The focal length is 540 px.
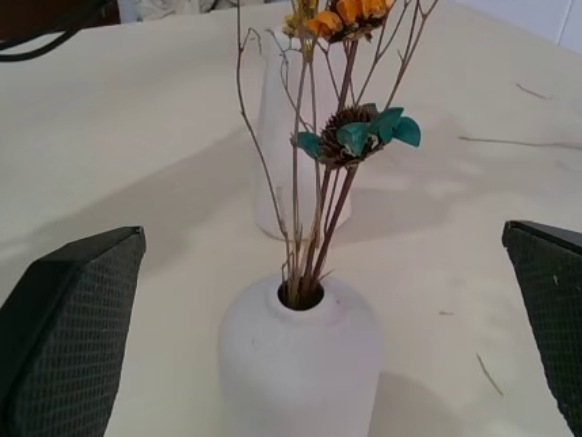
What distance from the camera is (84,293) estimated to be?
74 millimetres

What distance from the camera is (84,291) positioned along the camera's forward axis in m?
0.074

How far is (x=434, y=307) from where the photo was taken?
0.344m

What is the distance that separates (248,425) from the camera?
0.231m

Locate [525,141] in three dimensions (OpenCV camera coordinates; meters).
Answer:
(0.228, -0.075, 0.516)

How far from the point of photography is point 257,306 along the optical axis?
0.736ft

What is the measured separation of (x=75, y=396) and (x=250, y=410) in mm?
164

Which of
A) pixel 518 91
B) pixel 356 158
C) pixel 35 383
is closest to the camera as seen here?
pixel 35 383

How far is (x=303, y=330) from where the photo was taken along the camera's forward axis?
21.1 cm

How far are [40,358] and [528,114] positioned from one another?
587 mm

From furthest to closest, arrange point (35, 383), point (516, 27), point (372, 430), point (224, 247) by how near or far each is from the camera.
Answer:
point (516, 27), point (224, 247), point (372, 430), point (35, 383)

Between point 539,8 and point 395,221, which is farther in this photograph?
point 539,8

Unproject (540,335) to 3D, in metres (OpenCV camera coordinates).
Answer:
(0.043, 0.020, 0.092)

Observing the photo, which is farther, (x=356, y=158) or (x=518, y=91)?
(x=518, y=91)

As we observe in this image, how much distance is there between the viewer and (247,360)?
21.6 cm

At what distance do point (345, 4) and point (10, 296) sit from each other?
159 mm

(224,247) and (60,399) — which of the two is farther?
(224,247)

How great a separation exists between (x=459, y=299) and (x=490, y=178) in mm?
158

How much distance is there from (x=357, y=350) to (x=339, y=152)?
3.21 inches

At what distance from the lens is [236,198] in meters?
0.433

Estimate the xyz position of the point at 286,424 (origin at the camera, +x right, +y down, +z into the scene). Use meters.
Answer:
(-0.002, 0.083, 0.219)

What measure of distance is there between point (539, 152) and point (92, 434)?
0.508m

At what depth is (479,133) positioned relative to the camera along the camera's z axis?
526mm
